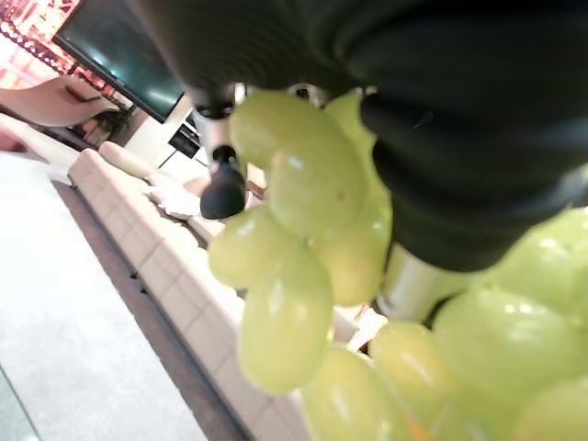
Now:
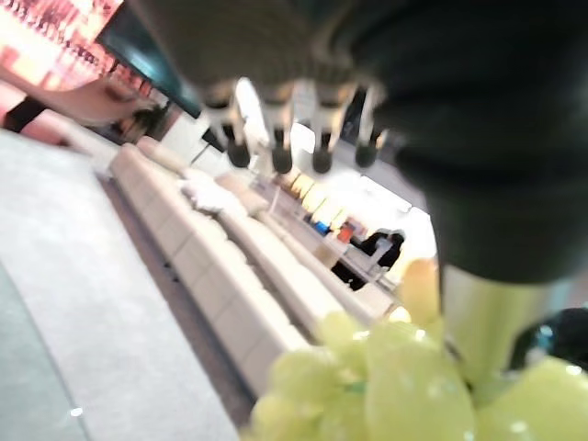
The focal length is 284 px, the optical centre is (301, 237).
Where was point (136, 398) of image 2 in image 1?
[102, 418]
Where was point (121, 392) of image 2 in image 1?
[85, 413]
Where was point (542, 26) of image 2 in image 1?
on the gripper
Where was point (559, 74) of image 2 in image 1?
on the gripper
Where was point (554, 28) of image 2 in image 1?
on the gripper
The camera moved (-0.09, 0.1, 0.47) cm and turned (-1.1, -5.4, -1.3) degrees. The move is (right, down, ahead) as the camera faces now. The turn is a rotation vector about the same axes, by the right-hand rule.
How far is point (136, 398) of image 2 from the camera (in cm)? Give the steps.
In image 1: (102, 418)
Lens distortion: small
With the camera's turn undone = (102, 418) rotated by (1.1, 5.4, 1.3) degrees = (138, 396)
Shift in x = 138 - 136 = 2 px, too small to triangulate
Depth: about 98.9 cm
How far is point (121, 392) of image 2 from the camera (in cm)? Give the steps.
In image 1: (85, 413)
Lens distortion: small
With the camera's turn undone = (85, 413) rotated by (1.1, 5.4, 1.3) degrees = (123, 391)
Shift in x = 123 - 121 = 2 px, too small to triangulate
Depth: about 96.9 cm
